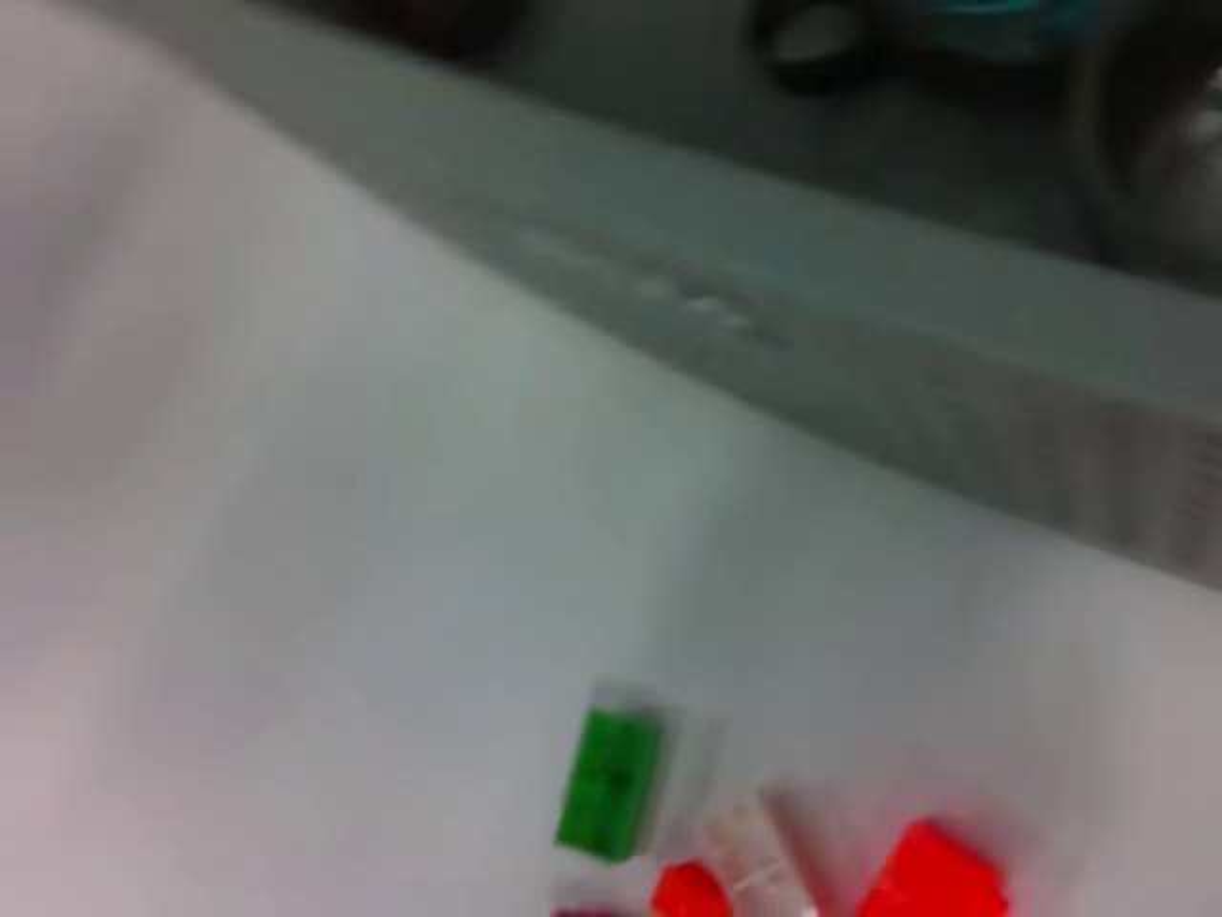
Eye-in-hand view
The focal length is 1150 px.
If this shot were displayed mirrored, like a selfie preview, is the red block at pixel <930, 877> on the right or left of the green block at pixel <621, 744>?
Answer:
Left
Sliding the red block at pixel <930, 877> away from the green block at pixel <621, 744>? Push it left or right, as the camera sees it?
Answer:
Right
